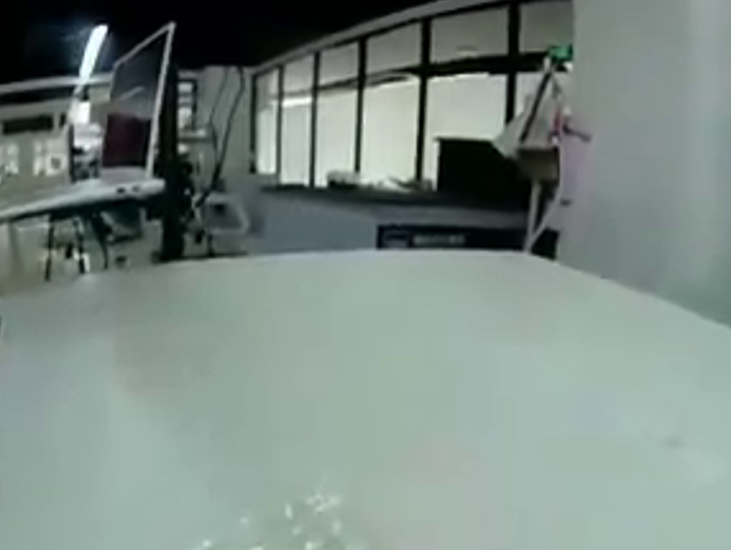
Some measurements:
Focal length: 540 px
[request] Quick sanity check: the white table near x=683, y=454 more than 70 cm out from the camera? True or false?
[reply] False
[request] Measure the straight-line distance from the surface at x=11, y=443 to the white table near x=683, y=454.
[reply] About 44.0 cm
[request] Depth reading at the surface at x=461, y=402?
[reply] About 36.6 cm
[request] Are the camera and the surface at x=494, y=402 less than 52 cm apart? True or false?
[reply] True
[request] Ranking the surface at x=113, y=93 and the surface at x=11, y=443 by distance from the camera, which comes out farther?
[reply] The surface at x=113, y=93
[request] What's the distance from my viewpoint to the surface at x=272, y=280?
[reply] About 73.5 cm
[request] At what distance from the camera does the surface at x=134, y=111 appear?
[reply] About 78.5 cm
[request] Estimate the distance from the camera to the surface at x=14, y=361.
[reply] About 39.7 cm
